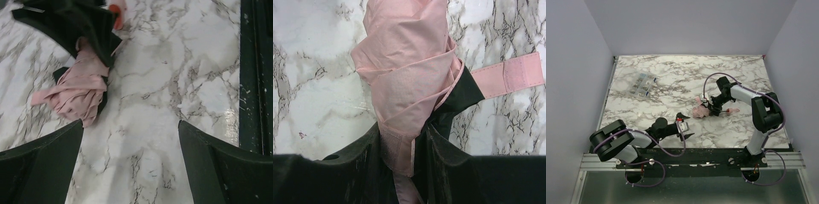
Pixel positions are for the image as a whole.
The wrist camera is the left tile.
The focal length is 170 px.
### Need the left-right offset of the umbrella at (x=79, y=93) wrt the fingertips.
Best guess: 6.4 cm left.

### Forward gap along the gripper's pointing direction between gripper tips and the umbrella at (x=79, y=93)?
Something like 5.8 cm.

